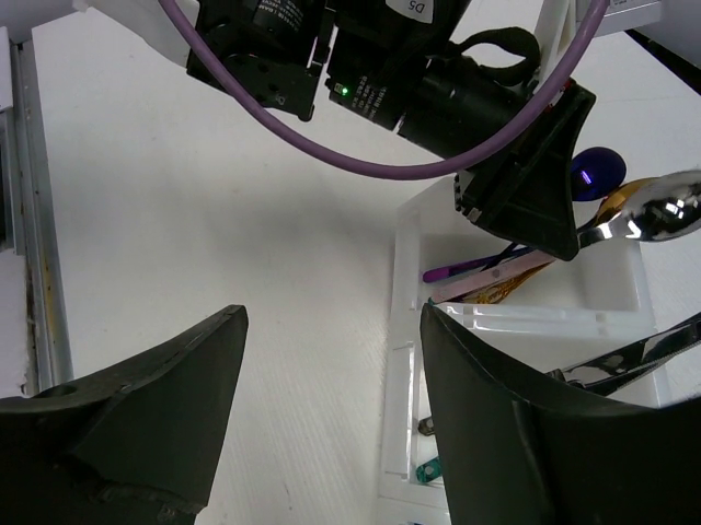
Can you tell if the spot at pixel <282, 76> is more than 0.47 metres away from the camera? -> no
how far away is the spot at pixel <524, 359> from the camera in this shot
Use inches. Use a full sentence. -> The range from the camera to the spot at pixel <524, 359> is 12.5 inches.
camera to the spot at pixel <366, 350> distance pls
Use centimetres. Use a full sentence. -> From the lens, the spot at pixel <366, 350> is about 37.8 centimetres away.
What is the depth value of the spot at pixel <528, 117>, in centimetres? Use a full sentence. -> The camera is separated from the spot at pixel <528, 117> by 19.9 centimetres.
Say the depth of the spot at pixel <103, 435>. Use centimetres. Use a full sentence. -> From the viewpoint of this photo, the spot at pixel <103, 435> is 6.4 centimetres away.
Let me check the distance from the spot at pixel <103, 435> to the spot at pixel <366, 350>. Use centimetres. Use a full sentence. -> Taking depth into account, the spot at pixel <103, 435> and the spot at pixel <366, 350> are 32.1 centimetres apart.
